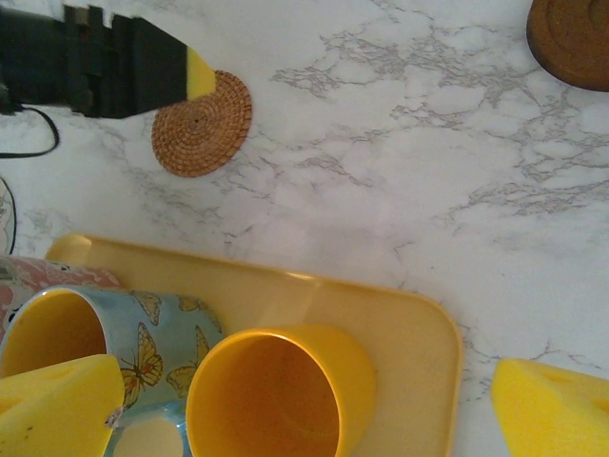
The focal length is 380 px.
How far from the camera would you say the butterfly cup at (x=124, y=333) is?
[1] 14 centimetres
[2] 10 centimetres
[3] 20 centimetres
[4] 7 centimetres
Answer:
[3] 20 centimetres
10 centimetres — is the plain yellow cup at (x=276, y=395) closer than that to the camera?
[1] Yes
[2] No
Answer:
[2] No
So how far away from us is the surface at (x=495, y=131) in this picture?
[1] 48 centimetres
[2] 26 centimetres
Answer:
[2] 26 centimetres
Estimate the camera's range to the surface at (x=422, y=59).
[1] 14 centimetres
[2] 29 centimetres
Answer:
[2] 29 centimetres
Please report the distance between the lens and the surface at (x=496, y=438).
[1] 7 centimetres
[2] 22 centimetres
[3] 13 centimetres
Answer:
[2] 22 centimetres
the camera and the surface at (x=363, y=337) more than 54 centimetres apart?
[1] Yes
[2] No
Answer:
[2] No
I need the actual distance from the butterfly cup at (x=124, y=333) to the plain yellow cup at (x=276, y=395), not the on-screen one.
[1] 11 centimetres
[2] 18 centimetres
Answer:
[1] 11 centimetres
